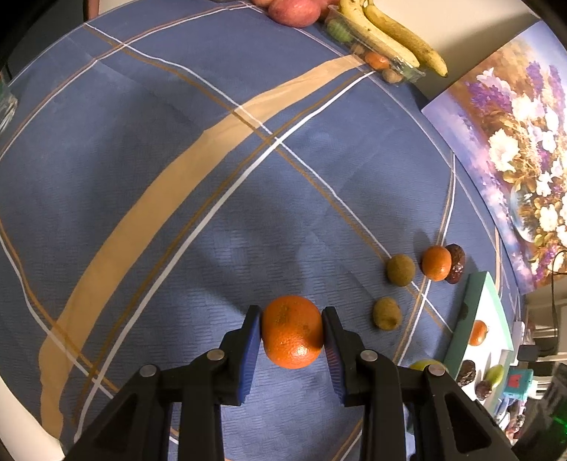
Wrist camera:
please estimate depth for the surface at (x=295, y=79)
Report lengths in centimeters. Roughly 20.1cm from the viewpoint.
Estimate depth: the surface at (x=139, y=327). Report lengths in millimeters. 106mm, roughly.
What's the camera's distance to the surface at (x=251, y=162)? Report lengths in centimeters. The camera is 15.8cm from the surface at (x=251, y=162).
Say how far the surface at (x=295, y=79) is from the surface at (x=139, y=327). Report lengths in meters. Roughly 0.254m in a straight line.
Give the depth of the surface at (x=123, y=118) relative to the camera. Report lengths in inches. Approximately 5.1in.
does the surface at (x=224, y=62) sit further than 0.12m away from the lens Yes.
